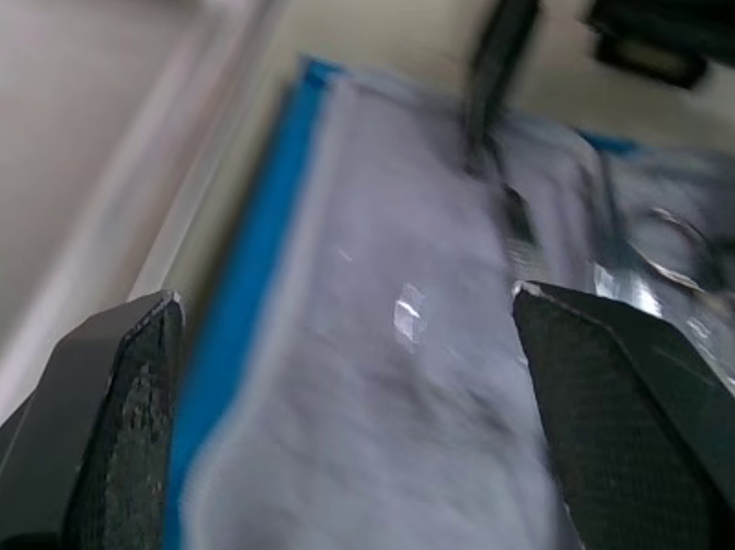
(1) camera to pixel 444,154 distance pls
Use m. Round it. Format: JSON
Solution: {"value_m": 0.20}
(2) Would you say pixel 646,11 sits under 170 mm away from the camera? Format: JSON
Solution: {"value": false}
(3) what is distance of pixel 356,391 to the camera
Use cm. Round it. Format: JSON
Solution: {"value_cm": 15}
